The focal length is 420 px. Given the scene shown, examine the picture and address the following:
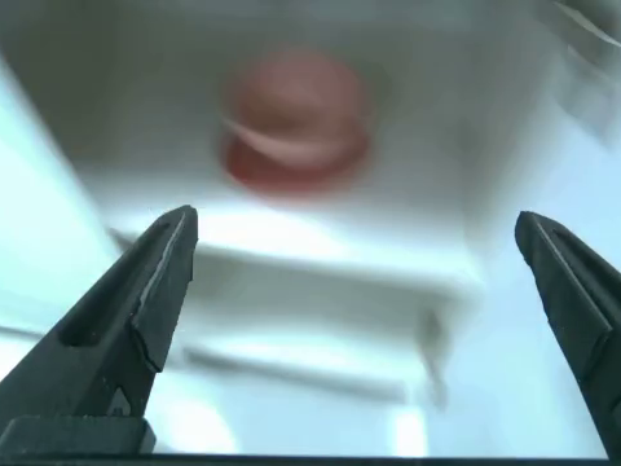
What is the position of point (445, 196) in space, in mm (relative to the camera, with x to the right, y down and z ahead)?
(144, -40, 445)

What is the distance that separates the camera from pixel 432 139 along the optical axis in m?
0.502

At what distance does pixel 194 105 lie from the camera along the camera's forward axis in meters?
0.540

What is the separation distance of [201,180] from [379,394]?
0.484 meters

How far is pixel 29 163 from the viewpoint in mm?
351

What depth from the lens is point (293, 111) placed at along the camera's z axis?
49.5 cm

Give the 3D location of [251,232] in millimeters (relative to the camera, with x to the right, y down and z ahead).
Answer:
(-59, -1, 424)

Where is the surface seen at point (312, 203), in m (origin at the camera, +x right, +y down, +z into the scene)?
(0.002, -0.031, 0.443)

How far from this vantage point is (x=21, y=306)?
60.2 centimetres

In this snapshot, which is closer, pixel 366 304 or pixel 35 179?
pixel 35 179

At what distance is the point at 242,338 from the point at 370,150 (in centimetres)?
36.2

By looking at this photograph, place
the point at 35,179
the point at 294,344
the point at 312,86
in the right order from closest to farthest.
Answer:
the point at 35,179 < the point at 312,86 < the point at 294,344

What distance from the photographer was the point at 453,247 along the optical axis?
1.304 feet

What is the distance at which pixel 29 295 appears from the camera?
0.570 meters

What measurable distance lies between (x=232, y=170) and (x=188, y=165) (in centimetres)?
6.3

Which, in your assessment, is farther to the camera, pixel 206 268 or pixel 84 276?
pixel 206 268

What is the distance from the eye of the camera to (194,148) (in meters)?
0.510

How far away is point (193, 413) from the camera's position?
726 millimetres

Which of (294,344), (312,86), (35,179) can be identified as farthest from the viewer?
(294,344)

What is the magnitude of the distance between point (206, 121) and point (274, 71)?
11.1 cm

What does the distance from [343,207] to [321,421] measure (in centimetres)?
43.1

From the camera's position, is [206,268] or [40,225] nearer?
[40,225]

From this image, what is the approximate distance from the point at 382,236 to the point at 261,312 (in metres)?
0.340
